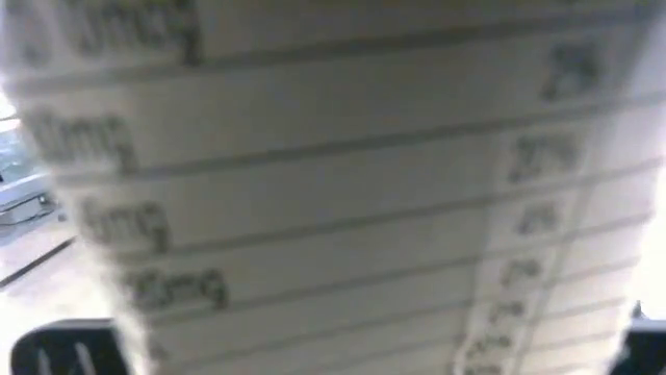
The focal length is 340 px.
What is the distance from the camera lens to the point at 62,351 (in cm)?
3.6
